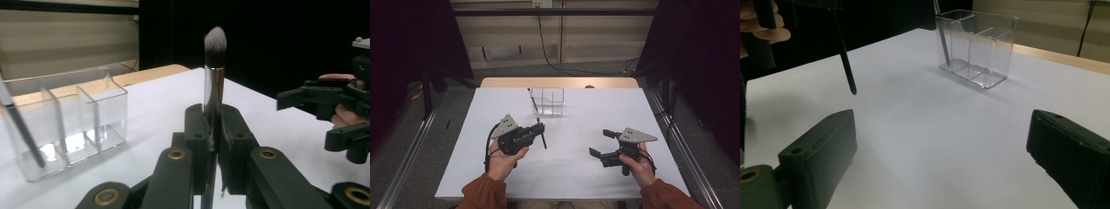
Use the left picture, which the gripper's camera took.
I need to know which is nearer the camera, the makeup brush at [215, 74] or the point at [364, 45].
From the camera's viewpoint, the closer of the makeup brush at [215, 74] and the point at [364, 45] is the makeup brush at [215, 74].
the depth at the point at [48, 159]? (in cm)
From the lens, the point at [48, 159] is about 23.6 cm away.
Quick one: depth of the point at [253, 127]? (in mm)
Along the camera's viewing axis, the point at [253, 127] is 412 mm out.
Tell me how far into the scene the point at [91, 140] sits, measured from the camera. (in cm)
The point at [91, 140] is at a depth of 26.8 cm.
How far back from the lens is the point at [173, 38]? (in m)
The estimated depth of the point at [173, 38] from the camera is 1.479 m.
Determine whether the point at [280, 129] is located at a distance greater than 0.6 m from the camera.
no
